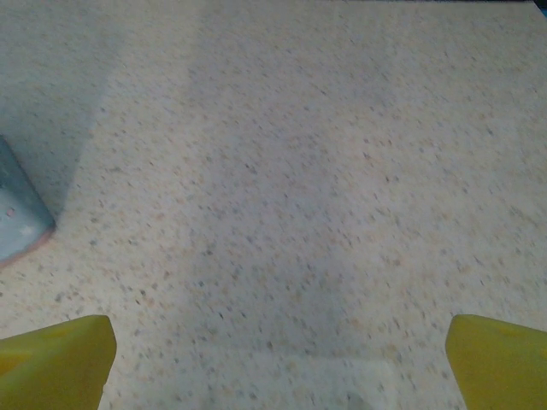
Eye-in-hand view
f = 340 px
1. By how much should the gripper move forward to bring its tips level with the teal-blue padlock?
4.0 in.
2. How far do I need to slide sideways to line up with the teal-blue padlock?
Left 5.8 in.
